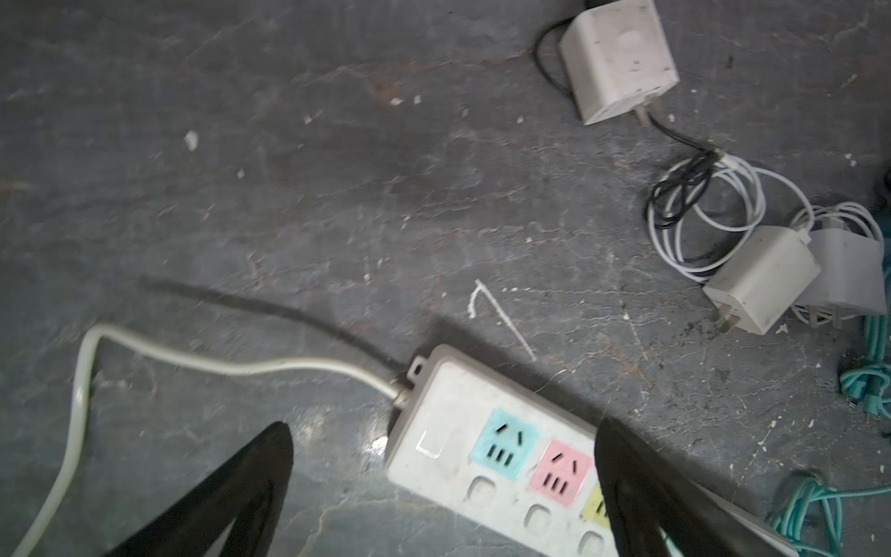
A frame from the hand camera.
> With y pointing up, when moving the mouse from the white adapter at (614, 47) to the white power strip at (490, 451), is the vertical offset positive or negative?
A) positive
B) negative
B
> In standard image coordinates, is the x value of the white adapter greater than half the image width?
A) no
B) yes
B
